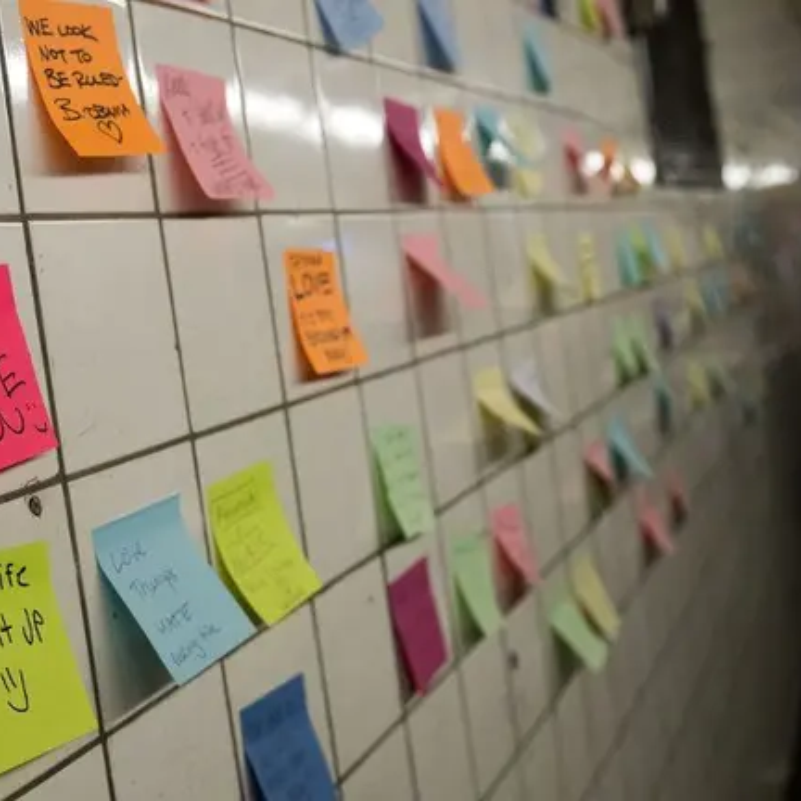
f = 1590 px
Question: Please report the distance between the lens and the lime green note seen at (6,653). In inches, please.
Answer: Approx. 23 inches

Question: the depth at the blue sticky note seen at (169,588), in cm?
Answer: Approx. 66 centimeters

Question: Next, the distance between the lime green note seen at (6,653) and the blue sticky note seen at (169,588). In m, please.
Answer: Approx. 0.10 meters

